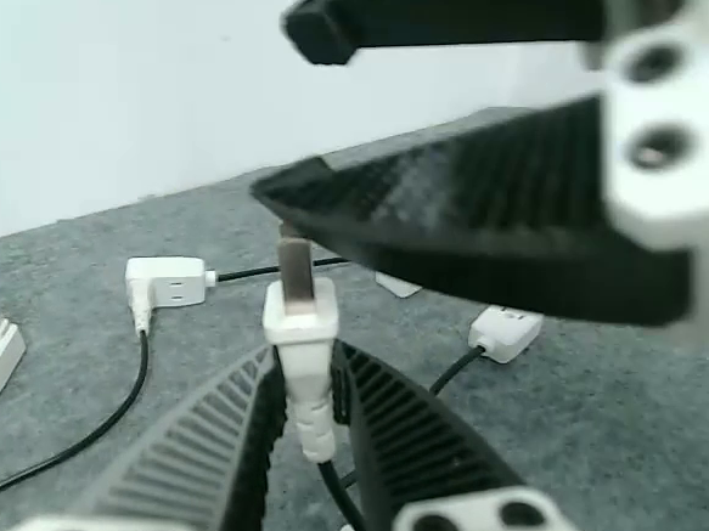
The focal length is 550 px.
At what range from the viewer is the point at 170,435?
93 millimetres

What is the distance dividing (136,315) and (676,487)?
0.312 meters

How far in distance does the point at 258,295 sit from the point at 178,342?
6.6 cm

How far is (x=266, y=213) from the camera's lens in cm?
48.4

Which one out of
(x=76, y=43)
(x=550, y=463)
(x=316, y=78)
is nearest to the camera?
(x=550, y=463)

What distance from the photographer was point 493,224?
6.3 cm

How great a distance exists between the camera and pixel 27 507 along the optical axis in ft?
0.807

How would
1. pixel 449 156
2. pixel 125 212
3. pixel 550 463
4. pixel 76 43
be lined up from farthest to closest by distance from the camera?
pixel 125 212 → pixel 76 43 → pixel 550 463 → pixel 449 156

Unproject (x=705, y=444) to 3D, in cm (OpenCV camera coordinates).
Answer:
(19.3, 9.8, 30.4)

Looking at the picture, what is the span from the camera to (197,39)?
45.1 centimetres

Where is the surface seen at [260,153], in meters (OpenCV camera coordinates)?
(-0.093, -0.112, 0.546)

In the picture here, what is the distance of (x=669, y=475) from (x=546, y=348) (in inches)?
3.91

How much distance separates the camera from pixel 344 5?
11.3 centimetres

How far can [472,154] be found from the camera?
2.89 inches

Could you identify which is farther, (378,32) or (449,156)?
(378,32)

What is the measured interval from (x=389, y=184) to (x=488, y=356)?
0.928 ft

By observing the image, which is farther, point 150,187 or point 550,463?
point 150,187

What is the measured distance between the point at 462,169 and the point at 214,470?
0.192 feet

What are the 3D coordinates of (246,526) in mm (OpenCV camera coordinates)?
(-16, 39, 83)

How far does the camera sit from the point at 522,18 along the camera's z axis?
4.44 inches

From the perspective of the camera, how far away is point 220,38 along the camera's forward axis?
463 mm

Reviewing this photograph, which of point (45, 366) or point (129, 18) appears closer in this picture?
point (45, 366)

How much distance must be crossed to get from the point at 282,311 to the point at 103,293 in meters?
0.302
